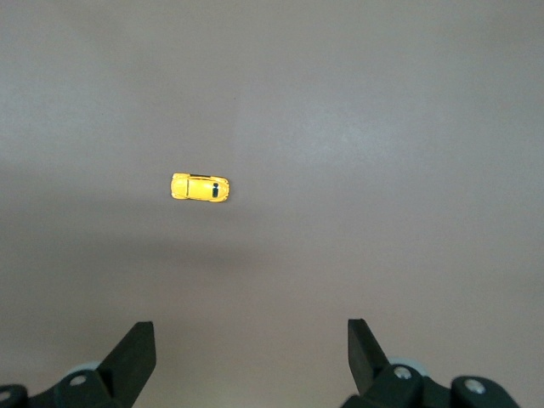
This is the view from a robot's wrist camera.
Give me the range from the camera to pixel (x=460, y=326).
1) 1.047 m
2) 0.399 m
3) 0.646 m
Answer: 3
Determine the distance from pixel (x=194, y=218) to pixel (x=64, y=126).
1) 0.702 m
2) 0.294 m
3) 0.454 m
Answer: 2
Give me the range from the camera to pixel (x=507, y=271).
1) 0.411 m
2) 0.267 m
3) 0.633 m
4) 0.973 m
Answer: 3
So how far is pixel (x=93, y=16) from pixel (x=460, y=326)?
1) 0.905 m
2) 4.284 m
3) 0.416 m
4) 1.969 m
Answer: 1
Let me know the depth of pixel (x=359, y=275).
1) 0.636 m
2) 1.340 m
Answer: 1
